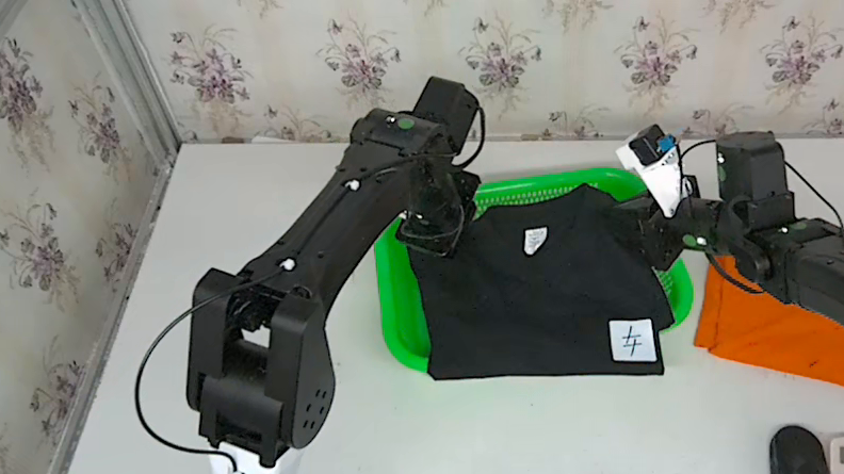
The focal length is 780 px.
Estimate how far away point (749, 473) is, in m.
0.89
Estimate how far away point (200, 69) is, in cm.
117.5
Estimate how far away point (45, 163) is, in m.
0.96
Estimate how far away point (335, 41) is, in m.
1.14
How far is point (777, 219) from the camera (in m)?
0.74
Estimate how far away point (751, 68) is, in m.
1.19
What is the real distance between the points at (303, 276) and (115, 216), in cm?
70.0
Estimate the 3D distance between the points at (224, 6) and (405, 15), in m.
0.25
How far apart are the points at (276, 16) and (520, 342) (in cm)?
59.5
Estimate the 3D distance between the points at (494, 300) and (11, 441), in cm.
57.1
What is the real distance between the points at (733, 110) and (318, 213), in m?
0.82
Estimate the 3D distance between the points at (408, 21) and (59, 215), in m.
0.53
